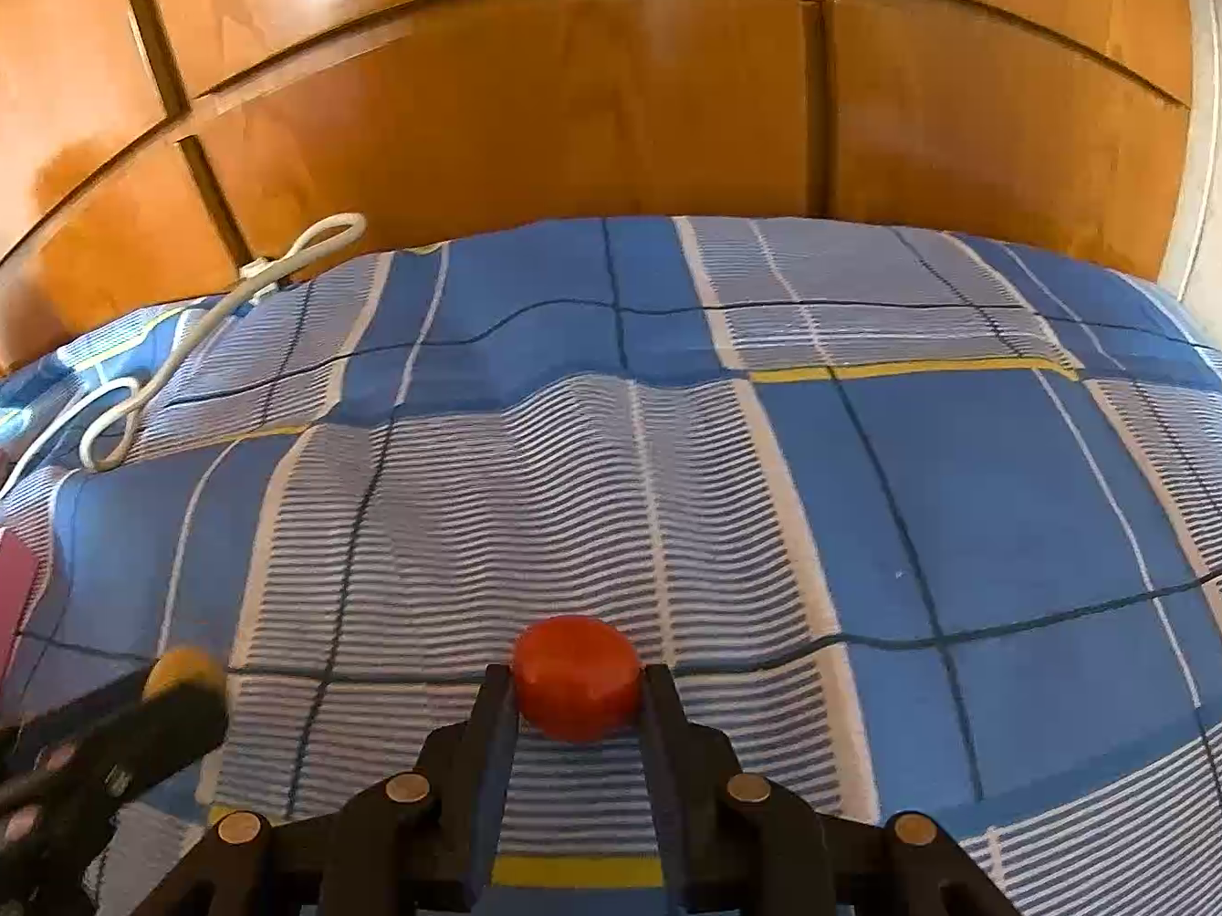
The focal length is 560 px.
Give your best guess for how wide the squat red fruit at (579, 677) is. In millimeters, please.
27 millimeters
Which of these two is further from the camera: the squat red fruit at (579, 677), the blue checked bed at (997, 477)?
the blue checked bed
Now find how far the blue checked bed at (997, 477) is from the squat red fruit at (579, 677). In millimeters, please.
149 millimeters
